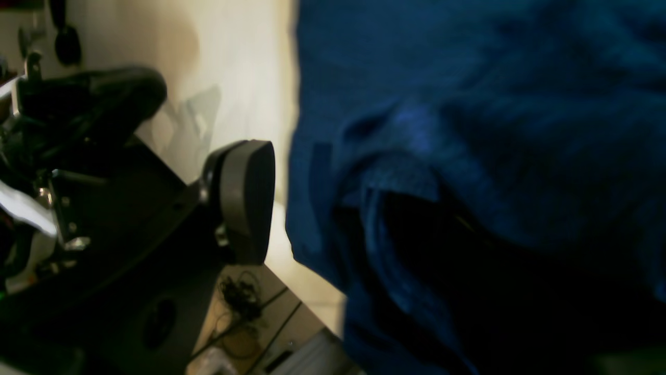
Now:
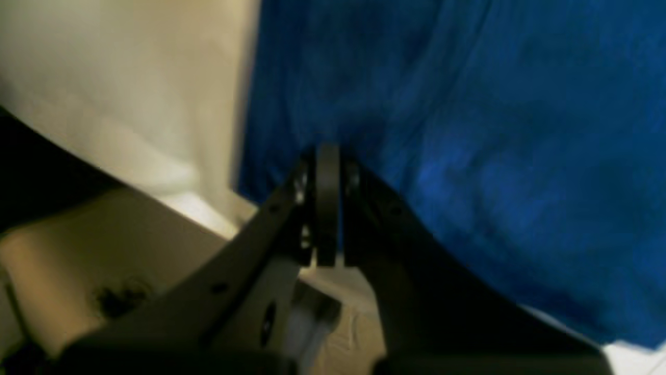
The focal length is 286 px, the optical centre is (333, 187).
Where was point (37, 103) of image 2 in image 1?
[166, 157]
